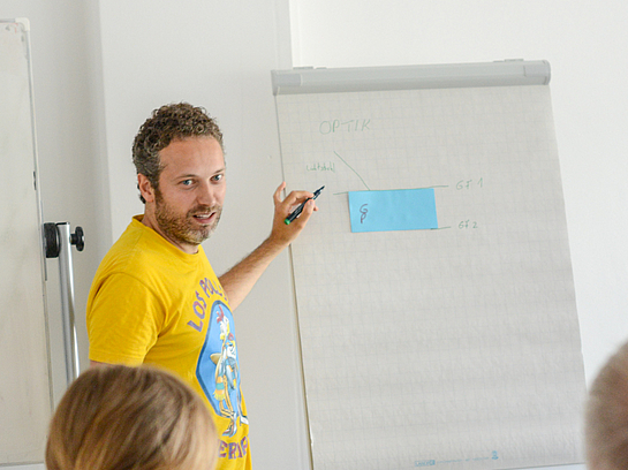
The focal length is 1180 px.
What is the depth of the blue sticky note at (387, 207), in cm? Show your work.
Opposite edges: (349, 211), (436, 207)
Real span ≈ 24.1 cm
Span in pixels = √((436 - 349)² + (211 - 207)²) = 87 px
Depth = focal length · real span / span in pixels = 1180 · 24.1 / 87 = 326.9 cm
